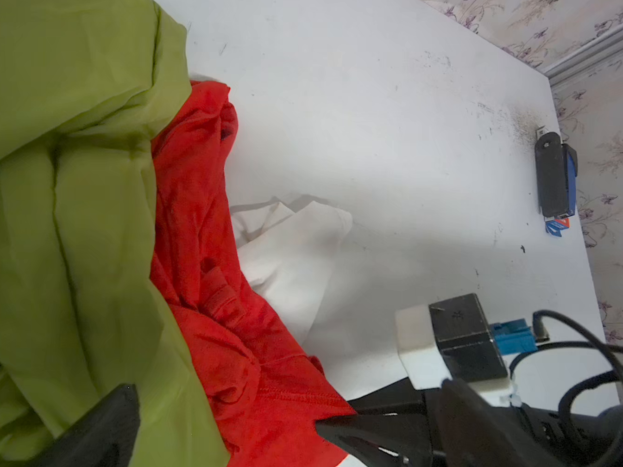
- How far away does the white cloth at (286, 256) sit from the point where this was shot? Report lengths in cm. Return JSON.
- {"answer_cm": 28.5}
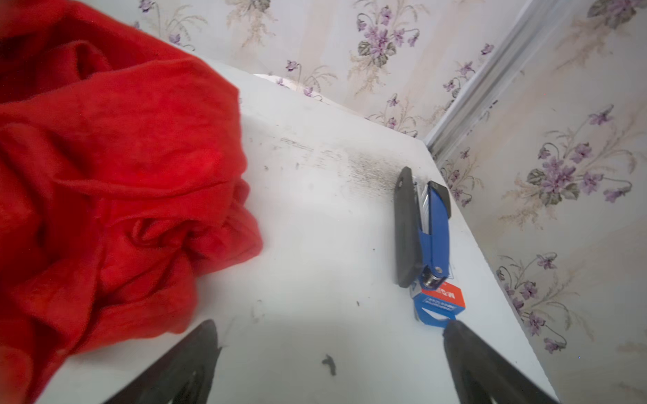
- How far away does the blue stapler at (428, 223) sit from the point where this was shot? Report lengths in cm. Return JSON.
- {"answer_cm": 25.1}
